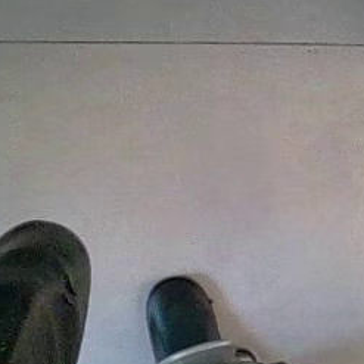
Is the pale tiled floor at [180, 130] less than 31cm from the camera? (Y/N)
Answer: N
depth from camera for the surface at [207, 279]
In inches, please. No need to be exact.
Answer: 26
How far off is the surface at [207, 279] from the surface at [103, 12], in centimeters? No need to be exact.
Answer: 31
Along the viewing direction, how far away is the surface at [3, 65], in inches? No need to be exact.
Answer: 26
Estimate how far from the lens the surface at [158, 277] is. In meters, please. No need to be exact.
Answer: 0.65
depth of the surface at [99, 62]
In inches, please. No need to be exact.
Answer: 26
